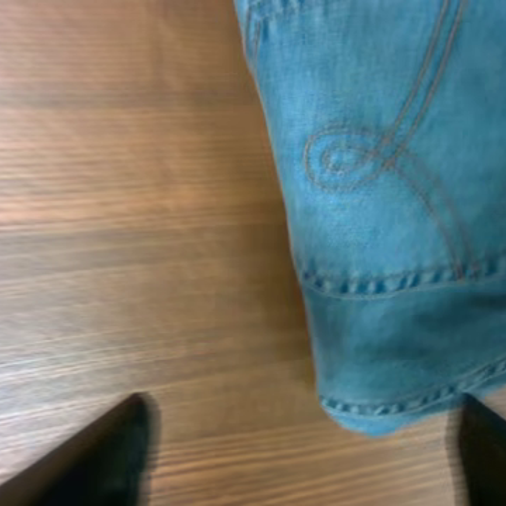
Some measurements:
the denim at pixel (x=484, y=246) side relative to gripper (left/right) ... Right
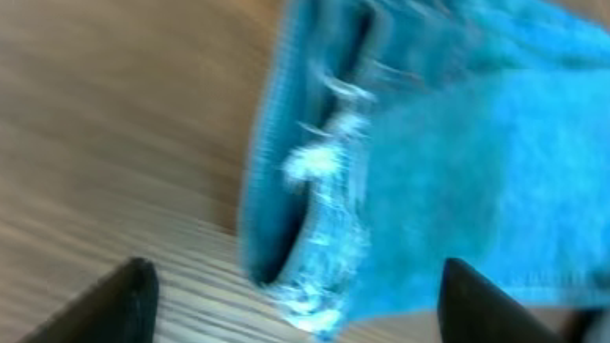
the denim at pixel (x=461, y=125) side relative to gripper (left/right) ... Right
